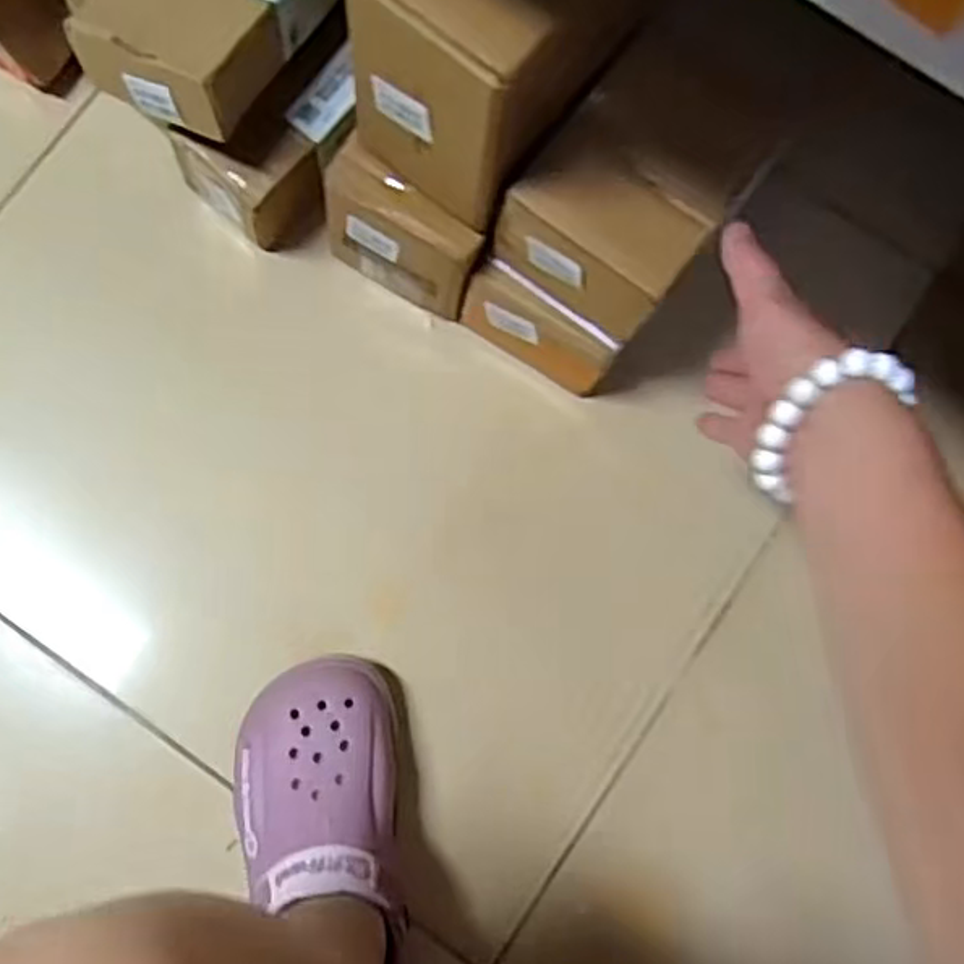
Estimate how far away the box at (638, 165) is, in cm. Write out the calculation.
Edge pixels: (740, 69), (553, 303)
Actual span ≈ 17.9 cm
Span in the image = √((740 − 553)² + (303 − 69)²) = 300 px
Focal length ≈ 970 px
Distance = focal length × actual span ÷ span in the image = 970 × 17.9 ÷ 300 = 57.9 cm
